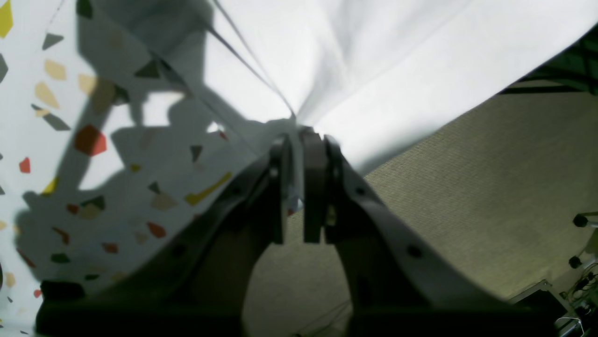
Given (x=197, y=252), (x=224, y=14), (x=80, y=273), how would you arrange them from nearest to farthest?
(x=197, y=252) → (x=224, y=14) → (x=80, y=273)

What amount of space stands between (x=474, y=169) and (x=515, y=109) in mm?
248

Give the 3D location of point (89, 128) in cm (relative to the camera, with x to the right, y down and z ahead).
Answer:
(-9.7, -1.9, 11.3)

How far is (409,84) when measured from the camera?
132 millimetres

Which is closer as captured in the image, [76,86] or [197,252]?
[197,252]

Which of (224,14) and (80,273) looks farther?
(80,273)

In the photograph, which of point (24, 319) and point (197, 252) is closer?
point (197, 252)

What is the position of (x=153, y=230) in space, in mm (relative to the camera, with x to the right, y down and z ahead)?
(-83, 32, 139)

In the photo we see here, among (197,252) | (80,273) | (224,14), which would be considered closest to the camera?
(197,252)

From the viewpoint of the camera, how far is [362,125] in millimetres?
137

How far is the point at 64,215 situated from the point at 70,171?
0.087 ft

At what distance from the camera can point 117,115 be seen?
11.3 centimetres

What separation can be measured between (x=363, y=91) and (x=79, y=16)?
0.405 ft

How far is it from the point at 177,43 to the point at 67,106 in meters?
0.056

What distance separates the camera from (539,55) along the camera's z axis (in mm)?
136

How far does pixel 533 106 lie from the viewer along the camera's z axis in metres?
0.911

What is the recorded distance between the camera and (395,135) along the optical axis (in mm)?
143

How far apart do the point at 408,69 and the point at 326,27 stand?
0.047 m

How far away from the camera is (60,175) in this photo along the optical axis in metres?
0.120

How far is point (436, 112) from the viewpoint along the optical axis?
0.141m

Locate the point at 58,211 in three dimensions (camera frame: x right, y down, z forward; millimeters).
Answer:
(-125, 21, 127)

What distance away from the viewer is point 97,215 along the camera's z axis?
0.428ft

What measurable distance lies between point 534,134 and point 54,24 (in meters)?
1.309
